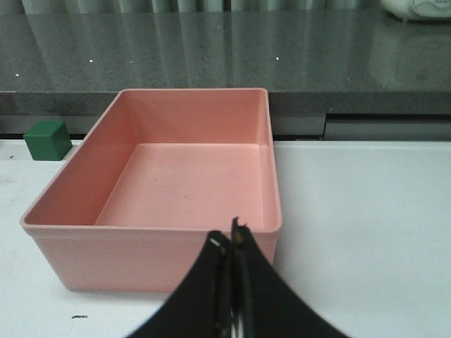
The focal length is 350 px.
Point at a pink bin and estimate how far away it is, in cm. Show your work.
Pixel: (151, 264)
Endpoints: (42, 192), (279, 189)
Span in the image = √((279 − 42)² + (192 − 189)²) = 237 px
Real span ≈ 23.9 cm
Depth = focal length × real span ÷ span in the image = 350 × 23.9 ÷ 237 = 35.3 cm
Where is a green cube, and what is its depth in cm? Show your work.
Pixel: (48, 139)
Endpoints: (40, 120), (57, 161)
Span in the image = √((57 − 40)² + (161 − 120)²) = 44 px
Real span ≈ 7.7 cm
Depth = focal length × real span ÷ span in the image = 350 × 7.7 ÷ 44 = 61.2 cm
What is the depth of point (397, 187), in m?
0.504
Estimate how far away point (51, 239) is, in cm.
32.2
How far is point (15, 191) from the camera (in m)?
0.525
